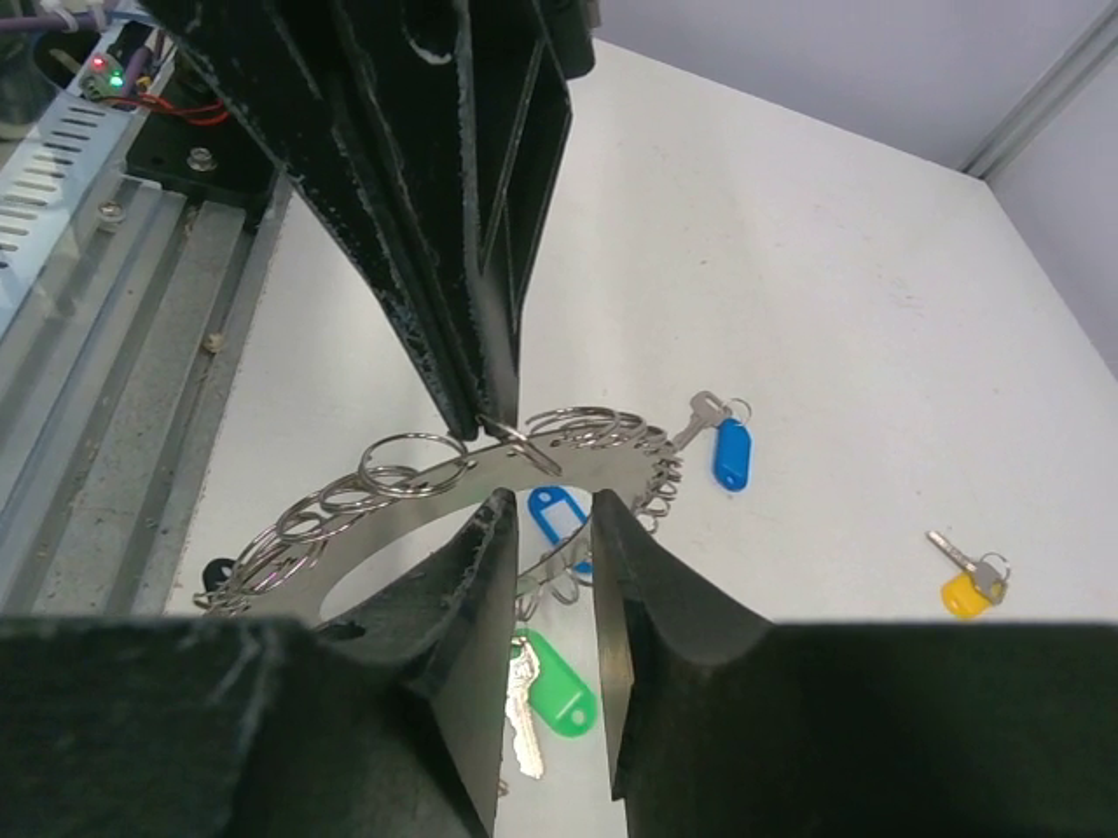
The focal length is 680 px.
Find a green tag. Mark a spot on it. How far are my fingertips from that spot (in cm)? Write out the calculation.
Where the fingertips would meet: at (555, 504), depth ≈ 14.9 cm
Green tag: at (561, 699), depth ≈ 27.3 cm
Forward = object depth - fingertip depth = 27.3 - 14.9 = 12.4 cm
Right of the fingertips ≈ 0.1 cm
Down from the fingertips ≈ 9.3 cm
Distance = √(forward² + right² + down²) = √(12.4² + 0.1² + 9.3²) = 15.5 cm
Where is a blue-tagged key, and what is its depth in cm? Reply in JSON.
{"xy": [736, 444], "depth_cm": 38.3}
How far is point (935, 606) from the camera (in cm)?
37.4
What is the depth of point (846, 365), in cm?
47.4
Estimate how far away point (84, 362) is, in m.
0.29
